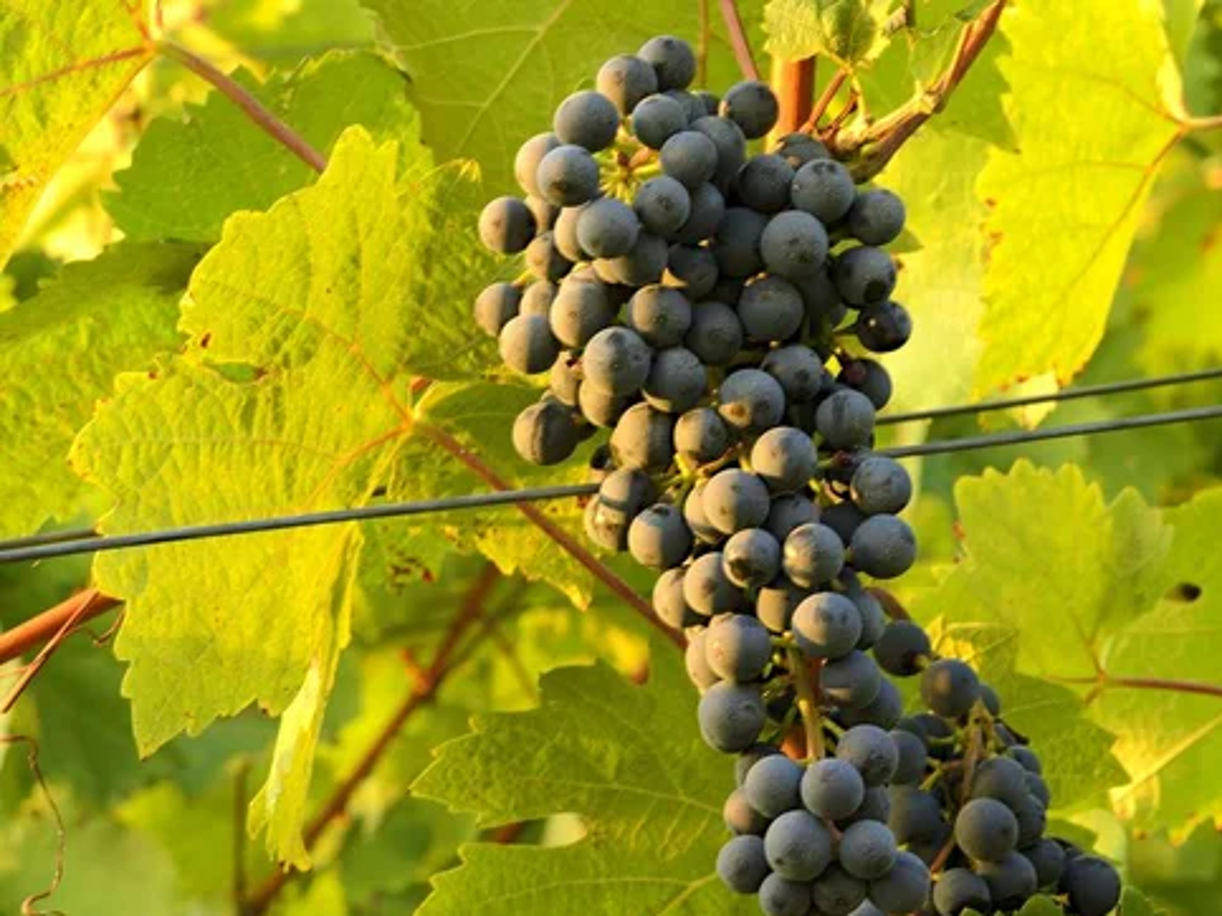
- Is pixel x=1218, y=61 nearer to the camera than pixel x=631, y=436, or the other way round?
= pixel x=631, y=436
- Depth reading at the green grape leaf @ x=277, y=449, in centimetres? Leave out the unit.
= 67.5
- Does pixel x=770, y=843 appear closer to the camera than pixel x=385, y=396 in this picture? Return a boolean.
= True
